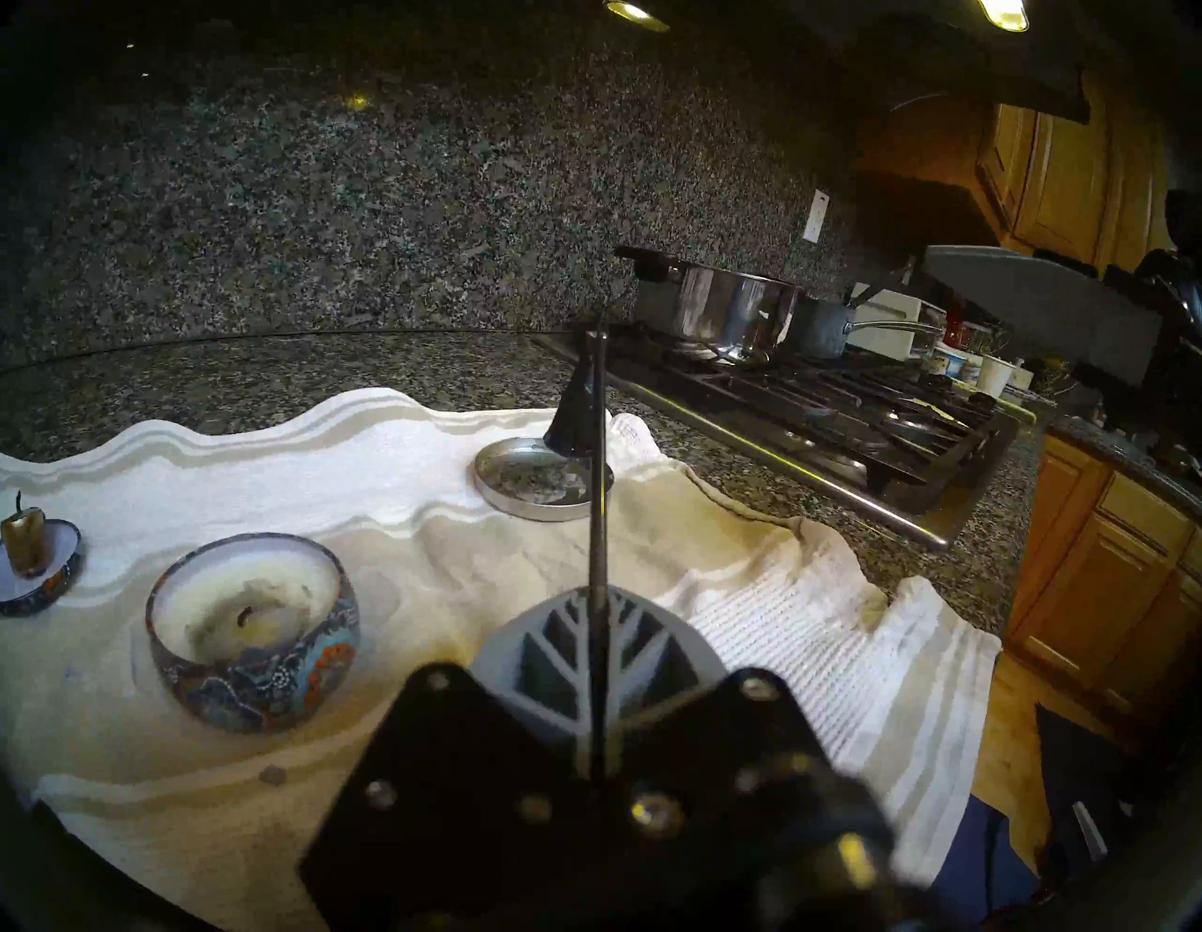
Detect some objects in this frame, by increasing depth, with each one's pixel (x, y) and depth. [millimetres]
striped cloth towel: [216, 823], 86 mm
round metal lid: [523, 477], 266 mm
gas cooktop: [894, 443], 407 mm
stainless steel pot: [740, 318], 508 mm
metal saucepan: [820, 329], 732 mm
white cup: [995, 373], 976 mm

